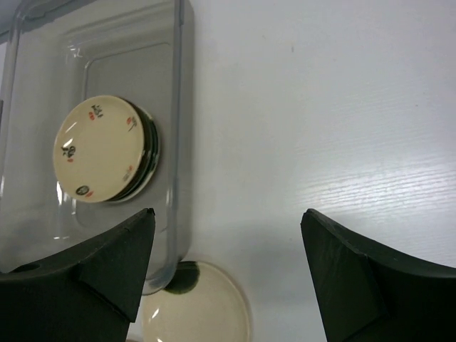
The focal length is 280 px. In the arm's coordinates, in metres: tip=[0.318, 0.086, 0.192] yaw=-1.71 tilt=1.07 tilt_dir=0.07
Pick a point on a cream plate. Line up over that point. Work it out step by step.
Cream plate: pixel (98, 145)
Spot straight below the gripper: (290, 220)
Offset right in the image: about -0.247 m
Offset up in the image: about 0.103 m
Image right, in the arm's axes = (cos(yaw), sin(yaw)) = (cos(-1.71), sin(-1.71)) = (-0.139, -0.990)
Image up, in the arm's axes = (-sin(yaw), cos(yaw)) = (0.990, -0.139)
Move = offset right * image right + offset up * image up = -0.247 * (-0.139, -0.990) + 0.103 * (0.990, -0.139) = (0.136, 0.230) m
New position = tip + move = (0.318, 0.086) + (0.136, 0.230) = (0.454, 0.316) m
Length of the move = sqrt(0.136^2 + 0.230^2) = 0.267 m
Lined up before moving (within 0.02 m)? 0.267 >= 0.02, so no
